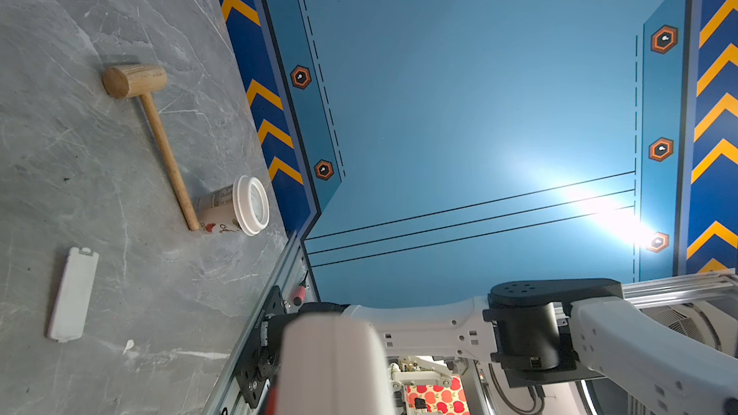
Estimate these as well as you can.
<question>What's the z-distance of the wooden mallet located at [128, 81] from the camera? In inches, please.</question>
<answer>12.3 in</answer>
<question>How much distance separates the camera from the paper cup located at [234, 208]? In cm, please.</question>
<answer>40.0 cm</answer>
